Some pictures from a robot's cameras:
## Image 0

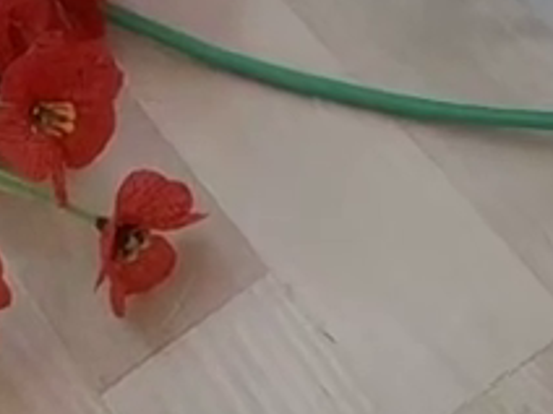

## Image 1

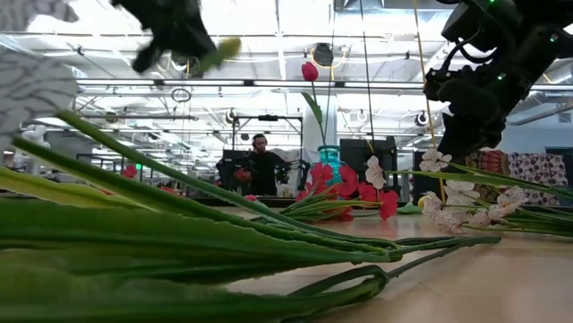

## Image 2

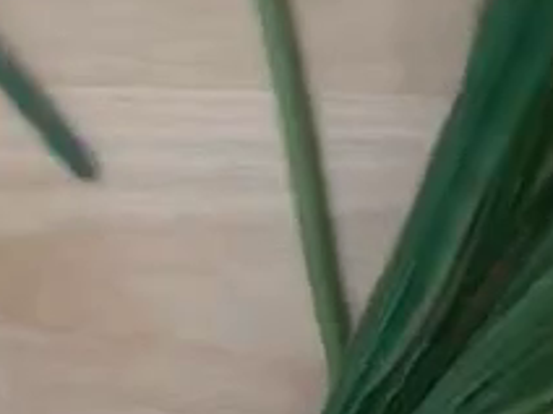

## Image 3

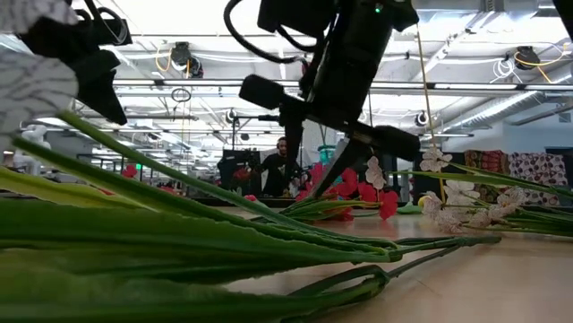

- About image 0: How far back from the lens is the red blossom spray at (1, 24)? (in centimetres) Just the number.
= 18.5
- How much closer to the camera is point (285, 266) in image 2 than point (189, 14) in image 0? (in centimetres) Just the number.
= 8.3
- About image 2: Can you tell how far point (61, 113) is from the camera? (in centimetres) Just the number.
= 16.2
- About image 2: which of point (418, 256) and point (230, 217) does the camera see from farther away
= point (230, 217)
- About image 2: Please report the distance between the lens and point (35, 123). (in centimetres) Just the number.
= 16.2
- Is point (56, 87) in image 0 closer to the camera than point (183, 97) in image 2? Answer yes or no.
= no
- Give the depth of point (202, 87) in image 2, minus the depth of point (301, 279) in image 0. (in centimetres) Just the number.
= -4.1
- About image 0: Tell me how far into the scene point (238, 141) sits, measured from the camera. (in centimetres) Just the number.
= 21.0
